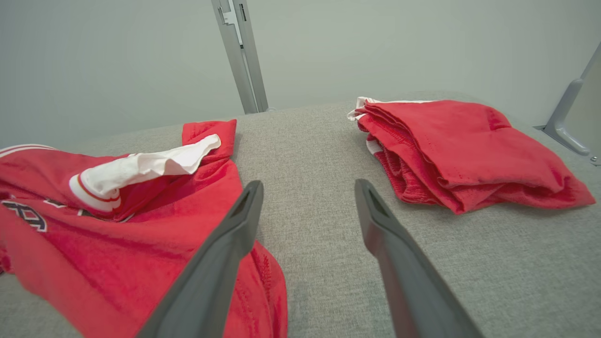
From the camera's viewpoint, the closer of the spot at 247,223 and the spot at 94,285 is the spot at 247,223.
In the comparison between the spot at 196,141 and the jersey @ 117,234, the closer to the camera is the jersey @ 117,234.
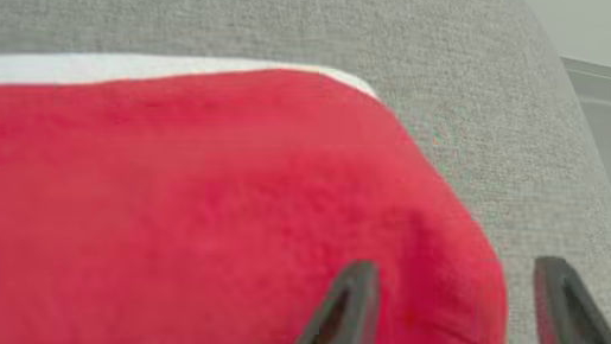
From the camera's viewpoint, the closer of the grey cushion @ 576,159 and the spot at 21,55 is the spot at 21,55.
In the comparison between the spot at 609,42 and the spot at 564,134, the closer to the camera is the spot at 564,134.
